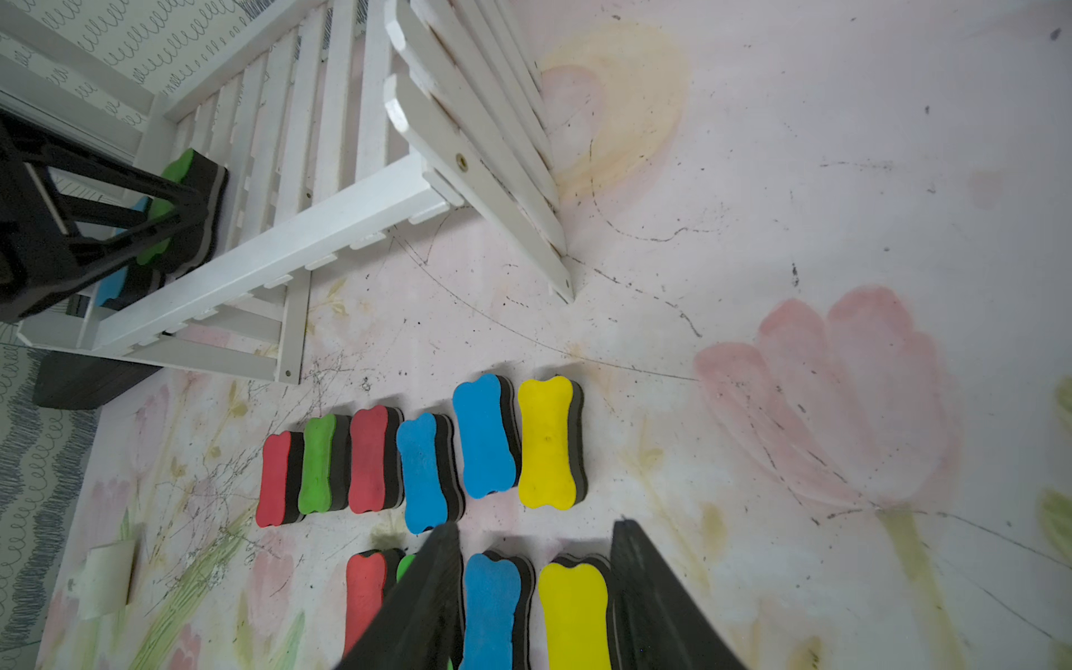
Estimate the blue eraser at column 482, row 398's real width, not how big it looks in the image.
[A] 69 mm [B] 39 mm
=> B
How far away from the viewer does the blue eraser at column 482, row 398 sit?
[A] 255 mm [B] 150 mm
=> A
